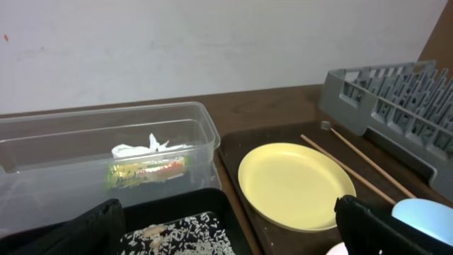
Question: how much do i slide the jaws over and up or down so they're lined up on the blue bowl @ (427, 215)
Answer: right: 273 millimeters, then down: 174 millimeters

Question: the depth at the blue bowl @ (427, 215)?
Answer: 313 millimeters

